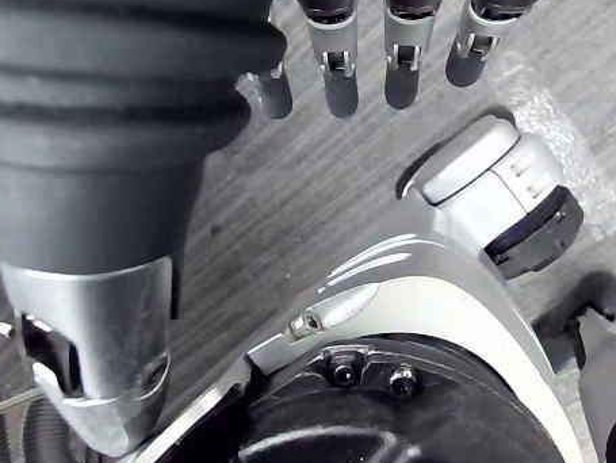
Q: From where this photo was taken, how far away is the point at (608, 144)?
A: roughly 0.501 m
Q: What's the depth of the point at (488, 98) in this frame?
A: roughly 0.542 m
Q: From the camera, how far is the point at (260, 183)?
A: roughly 0.689 m
